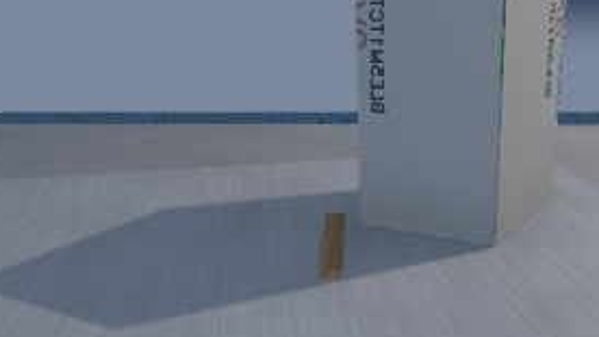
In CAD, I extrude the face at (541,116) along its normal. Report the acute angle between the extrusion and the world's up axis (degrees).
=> 90
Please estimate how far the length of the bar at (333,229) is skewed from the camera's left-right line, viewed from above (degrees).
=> 85
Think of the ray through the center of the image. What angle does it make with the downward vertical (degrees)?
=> 76
